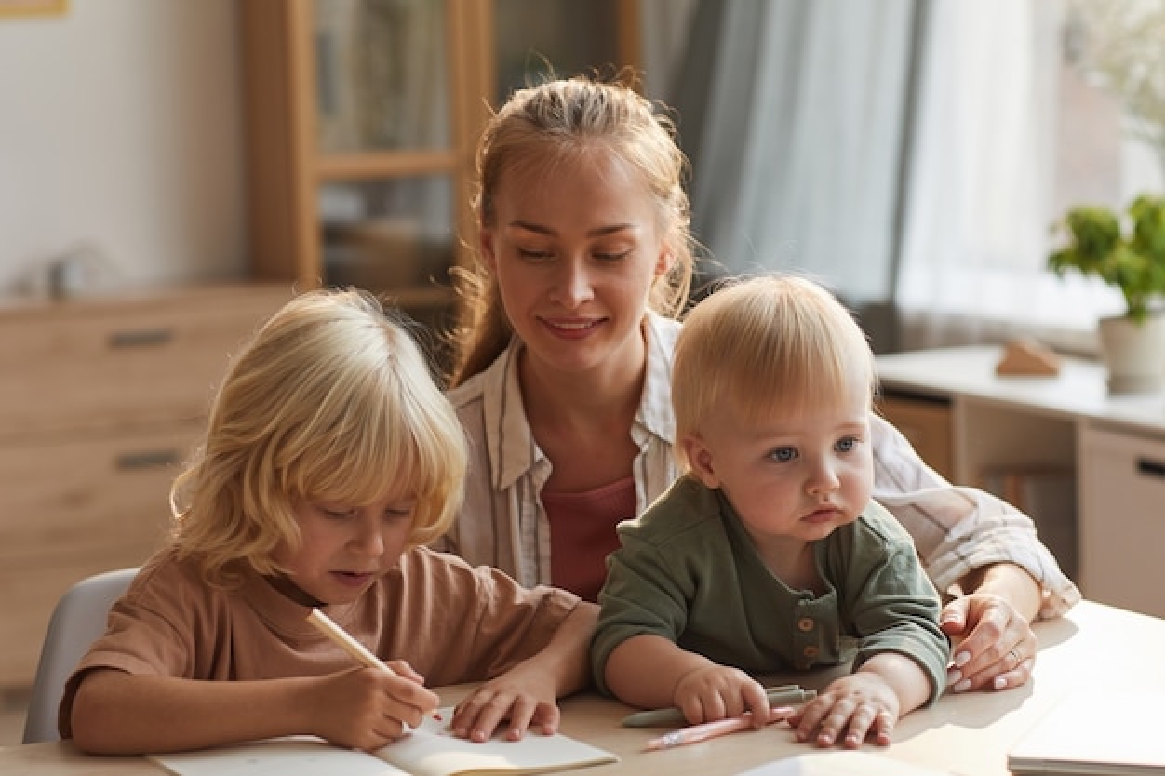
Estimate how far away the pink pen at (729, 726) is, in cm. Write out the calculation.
Edges: (645, 745), (796, 711)
Actual span across the line of sight ≈ 10.6 cm
Apparent span = √((796 - 645)² + (745 - 711)²) = 155 px
Focal length ≈ 3120 px
Distance = focal length × actual span / apparent span = 3120 × 10.6 / 155 = 213.4 cm
